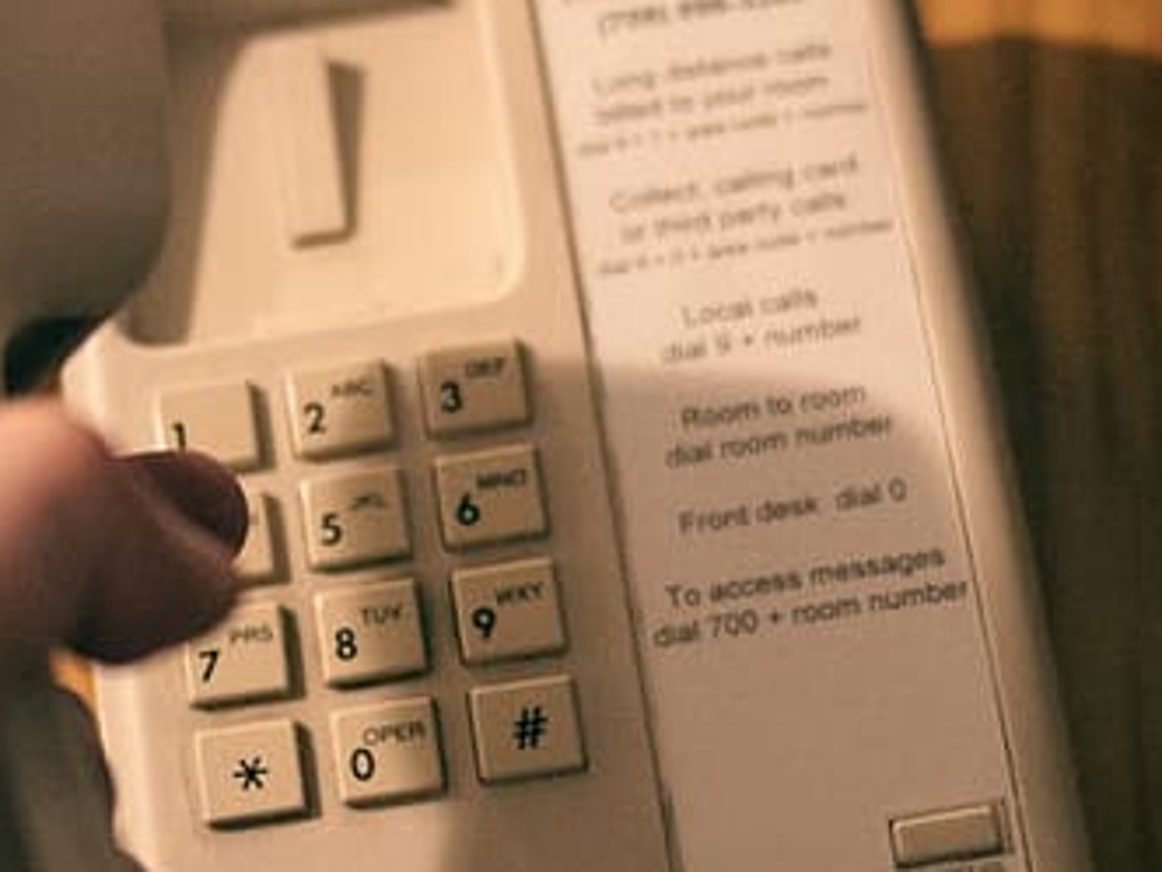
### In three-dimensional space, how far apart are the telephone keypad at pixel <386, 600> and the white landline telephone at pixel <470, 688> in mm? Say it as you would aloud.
seventeen millimetres

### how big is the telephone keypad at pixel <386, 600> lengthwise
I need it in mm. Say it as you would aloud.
sixty-five millimetres

